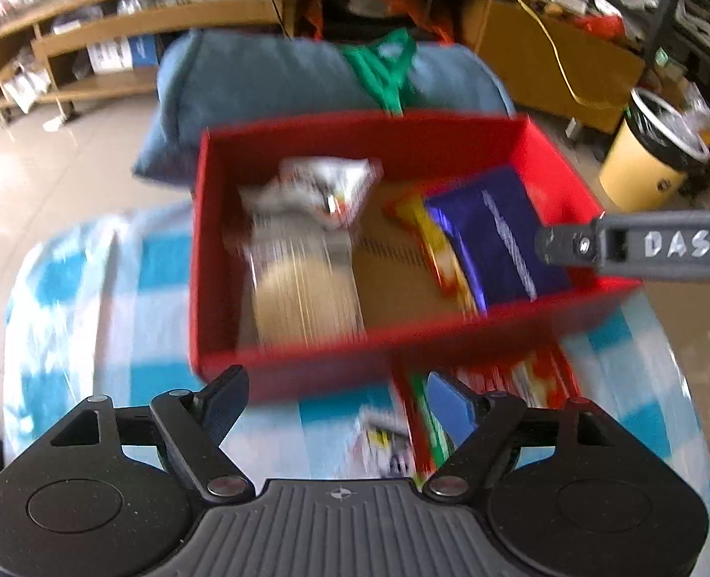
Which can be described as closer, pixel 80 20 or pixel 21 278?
pixel 21 278

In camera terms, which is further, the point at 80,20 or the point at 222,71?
the point at 80,20

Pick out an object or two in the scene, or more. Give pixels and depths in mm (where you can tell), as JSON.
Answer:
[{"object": "orange-yellow packet", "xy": [437, 245]}, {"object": "red-green snack packet", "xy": [550, 381], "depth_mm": 227}, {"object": "purple packet", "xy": [498, 235], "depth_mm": 226}, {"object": "white packet", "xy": [327, 184], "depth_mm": 268}, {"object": "blue-and-white checked cloth", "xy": [90, 300], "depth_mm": 241}, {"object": "red box", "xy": [321, 361], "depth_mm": 175}]

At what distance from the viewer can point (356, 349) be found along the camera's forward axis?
171mm

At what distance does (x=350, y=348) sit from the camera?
0.169m

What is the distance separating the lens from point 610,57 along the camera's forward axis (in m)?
0.587

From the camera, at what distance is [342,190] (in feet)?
0.854

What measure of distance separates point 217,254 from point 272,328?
67 millimetres

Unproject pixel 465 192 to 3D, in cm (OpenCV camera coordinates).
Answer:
(7.2, -6.2, 23.1)

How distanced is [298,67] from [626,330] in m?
0.373

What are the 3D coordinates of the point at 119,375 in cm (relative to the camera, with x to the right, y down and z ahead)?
(-16.0, 5.9, 21.6)

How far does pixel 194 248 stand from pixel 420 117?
0.199 meters

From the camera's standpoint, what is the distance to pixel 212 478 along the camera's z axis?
0.061 m

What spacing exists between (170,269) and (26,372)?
151mm

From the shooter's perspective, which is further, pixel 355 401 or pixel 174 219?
pixel 174 219

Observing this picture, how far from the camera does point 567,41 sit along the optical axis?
58.6 centimetres

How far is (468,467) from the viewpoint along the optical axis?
6.6cm

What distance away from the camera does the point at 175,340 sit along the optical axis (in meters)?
0.234
